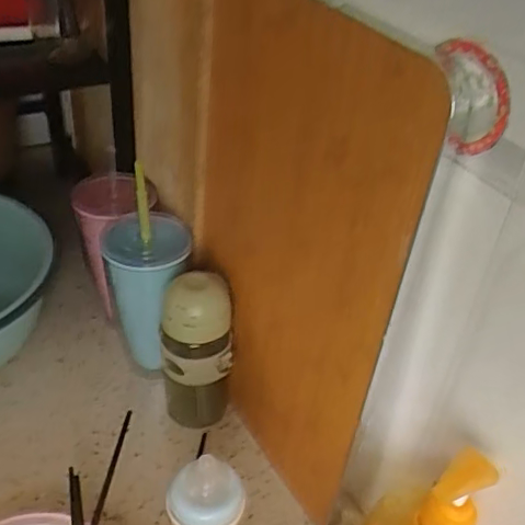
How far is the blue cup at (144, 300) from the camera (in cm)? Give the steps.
Opposite edges: (173, 216), (135, 362)
True size ≈ 17.9 cm
Apparent size = √((173 − 135)² + (362 − 216)²) = 151 px
Focal length ≈ 630 px
Depth = focal length × true size ÷ apparent size = 630 × 17.9 ÷ 151 = 74.7 cm
